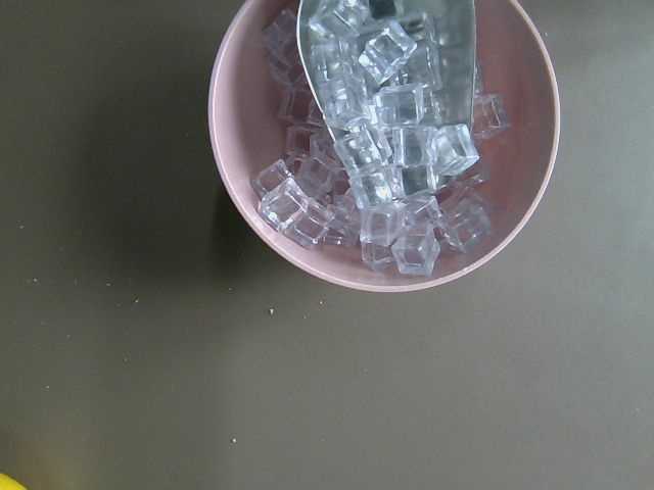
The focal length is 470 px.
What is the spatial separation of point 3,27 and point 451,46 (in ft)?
1.04

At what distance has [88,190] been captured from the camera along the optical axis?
34.3cm

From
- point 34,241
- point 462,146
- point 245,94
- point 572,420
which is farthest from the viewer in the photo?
point 572,420

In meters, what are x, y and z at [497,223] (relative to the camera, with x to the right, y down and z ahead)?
(0.102, -0.012, 0.286)

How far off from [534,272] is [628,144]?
0.13 meters

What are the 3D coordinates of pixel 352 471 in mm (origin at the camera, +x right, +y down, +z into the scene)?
(18, 171, 355)

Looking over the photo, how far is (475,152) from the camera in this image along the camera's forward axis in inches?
10.61

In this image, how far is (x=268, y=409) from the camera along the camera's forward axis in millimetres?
350

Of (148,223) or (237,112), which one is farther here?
(148,223)

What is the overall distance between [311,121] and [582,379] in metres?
0.29

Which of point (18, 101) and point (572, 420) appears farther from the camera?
point (572, 420)

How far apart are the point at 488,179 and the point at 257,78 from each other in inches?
6.56

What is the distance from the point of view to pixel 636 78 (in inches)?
14.80

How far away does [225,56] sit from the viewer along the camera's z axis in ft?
0.84

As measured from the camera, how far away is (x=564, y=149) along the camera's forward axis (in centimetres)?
37.0

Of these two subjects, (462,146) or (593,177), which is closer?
(462,146)

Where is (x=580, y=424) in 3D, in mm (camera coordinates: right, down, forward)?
(198, 142, 370)

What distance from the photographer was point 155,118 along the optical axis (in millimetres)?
347

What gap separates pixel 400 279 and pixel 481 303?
0.12 metres

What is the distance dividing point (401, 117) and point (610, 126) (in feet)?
0.70

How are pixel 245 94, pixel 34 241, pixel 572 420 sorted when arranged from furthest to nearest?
pixel 572 420 > pixel 34 241 > pixel 245 94

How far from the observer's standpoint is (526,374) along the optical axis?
366 mm

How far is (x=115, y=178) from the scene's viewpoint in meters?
0.34
